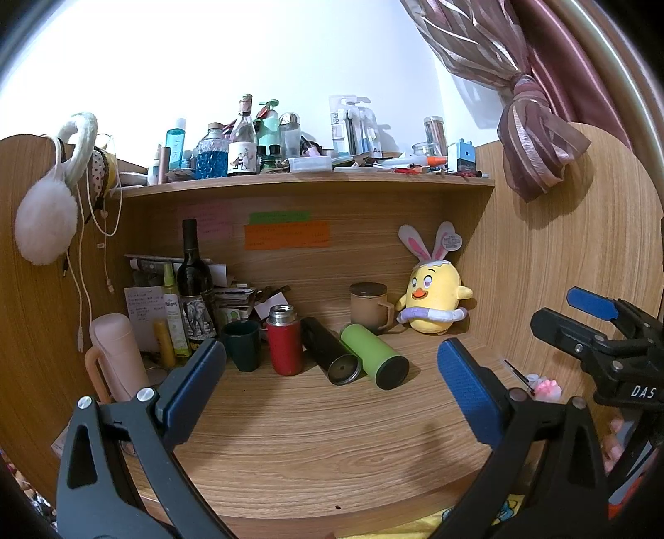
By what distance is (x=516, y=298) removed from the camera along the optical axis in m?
0.405

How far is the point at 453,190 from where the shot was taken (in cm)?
56.8

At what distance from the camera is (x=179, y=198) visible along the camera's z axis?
0.462m

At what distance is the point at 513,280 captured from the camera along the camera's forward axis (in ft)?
1.350

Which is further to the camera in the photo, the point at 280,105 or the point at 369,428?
the point at 280,105

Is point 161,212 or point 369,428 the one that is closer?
point 369,428

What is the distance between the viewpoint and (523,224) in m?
0.375

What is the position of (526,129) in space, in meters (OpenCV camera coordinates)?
(0.270, -0.193, 0.234)

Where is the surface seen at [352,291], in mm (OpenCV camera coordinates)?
(50, 54, 600)

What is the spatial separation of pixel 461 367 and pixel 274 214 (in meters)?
0.571

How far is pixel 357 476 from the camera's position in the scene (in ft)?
0.733

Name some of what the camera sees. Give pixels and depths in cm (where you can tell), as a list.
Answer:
- black flask (330,355): 42.3 cm
- red flask (284,339): 43.0 cm
- pink bottle (120,357)
- wine bottle (194,286): 41.3 cm
- yellow plush chick (434,305): 53.9 cm
- dark green cup (243,346): 43.3 cm

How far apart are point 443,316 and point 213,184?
514 mm

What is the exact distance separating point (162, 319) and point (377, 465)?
0.469 metres

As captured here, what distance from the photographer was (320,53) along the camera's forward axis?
1.760 ft

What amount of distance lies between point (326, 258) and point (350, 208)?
14.0 centimetres

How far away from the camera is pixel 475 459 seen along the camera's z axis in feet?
0.700

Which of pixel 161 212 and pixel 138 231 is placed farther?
pixel 161 212
